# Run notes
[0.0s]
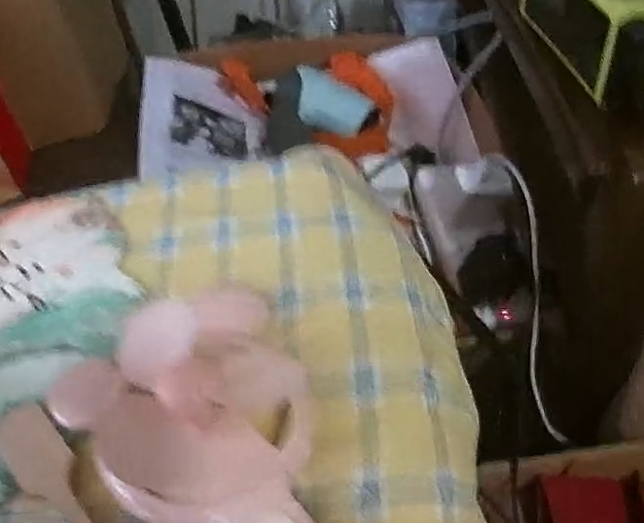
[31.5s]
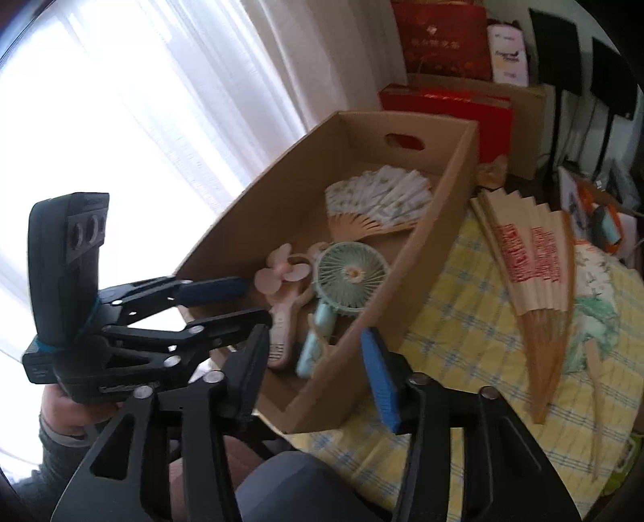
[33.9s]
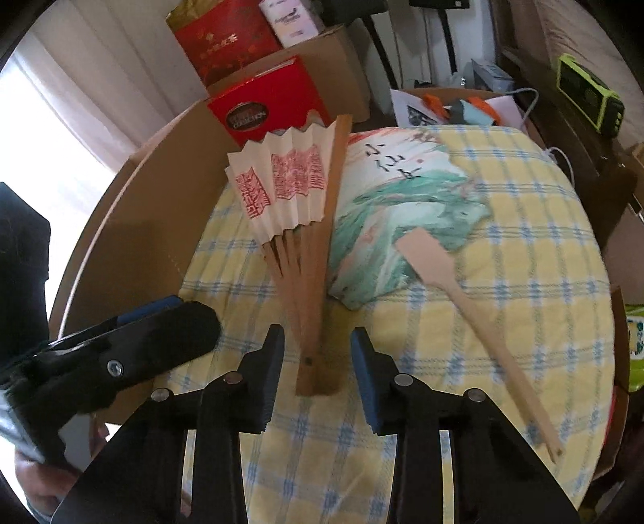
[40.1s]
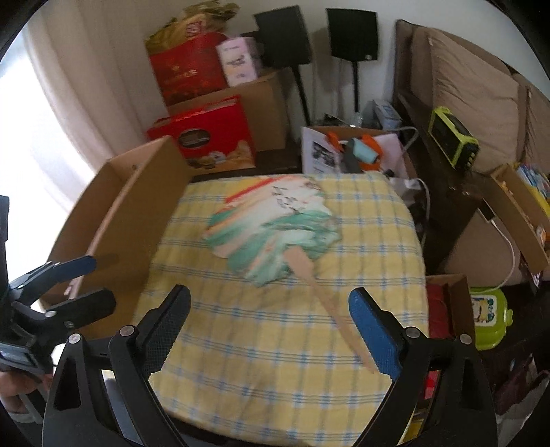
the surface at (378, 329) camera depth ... 7.2cm.
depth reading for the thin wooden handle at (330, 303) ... 22.5cm.
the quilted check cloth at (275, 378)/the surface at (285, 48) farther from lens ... The surface at (285, 48).
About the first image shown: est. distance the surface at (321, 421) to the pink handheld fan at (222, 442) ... 3.9cm.
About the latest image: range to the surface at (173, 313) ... 8.5cm.
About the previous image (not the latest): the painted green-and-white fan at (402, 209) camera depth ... 17.9cm.
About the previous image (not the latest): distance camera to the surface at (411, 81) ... 67.0cm.
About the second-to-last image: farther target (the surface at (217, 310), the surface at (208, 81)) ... The surface at (208, 81).
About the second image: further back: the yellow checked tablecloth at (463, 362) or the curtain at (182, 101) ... The curtain.
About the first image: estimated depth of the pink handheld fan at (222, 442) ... 20.6cm.
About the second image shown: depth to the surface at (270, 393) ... 17.0cm.
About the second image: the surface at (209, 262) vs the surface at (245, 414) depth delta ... 23.4cm.
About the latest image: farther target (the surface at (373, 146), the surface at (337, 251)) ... The surface at (373, 146).
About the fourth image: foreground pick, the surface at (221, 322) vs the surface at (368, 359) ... The surface at (368, 359).
